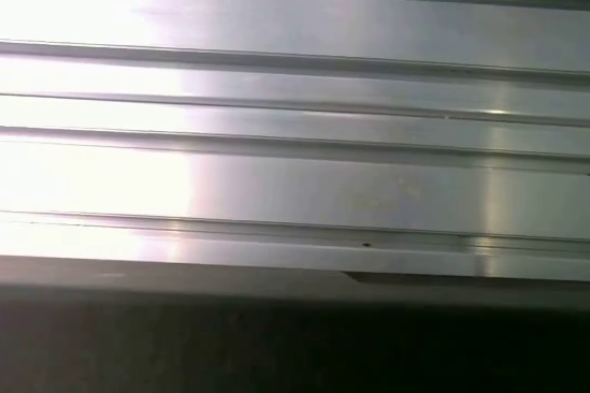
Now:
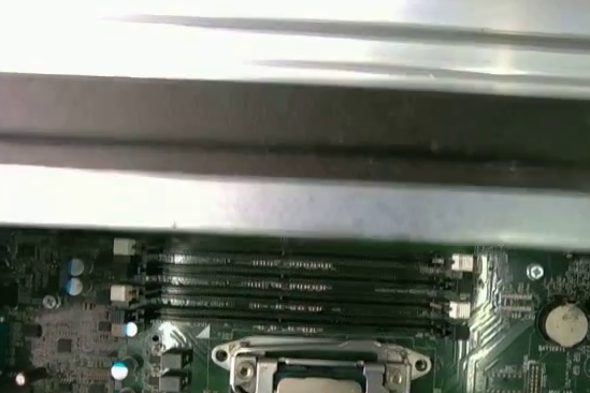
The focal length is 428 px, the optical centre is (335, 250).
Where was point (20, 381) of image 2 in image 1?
out of view
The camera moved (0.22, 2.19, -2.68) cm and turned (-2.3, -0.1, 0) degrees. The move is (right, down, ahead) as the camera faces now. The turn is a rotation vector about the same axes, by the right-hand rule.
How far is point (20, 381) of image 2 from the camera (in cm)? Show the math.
Match in image 1: out of view, so can't triangulate
Depth by eye ≈ 18.8 cm
